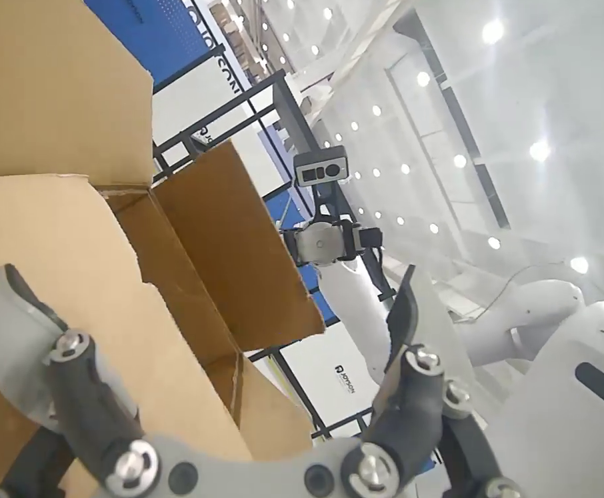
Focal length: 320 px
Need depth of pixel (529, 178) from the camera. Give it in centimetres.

517.2 centimetres

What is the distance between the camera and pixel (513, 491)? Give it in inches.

2.7 inches

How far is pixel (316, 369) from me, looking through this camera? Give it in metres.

3.093 metres

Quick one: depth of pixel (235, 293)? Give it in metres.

0.378 metres

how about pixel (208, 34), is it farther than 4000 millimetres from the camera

no

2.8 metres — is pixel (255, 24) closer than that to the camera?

no

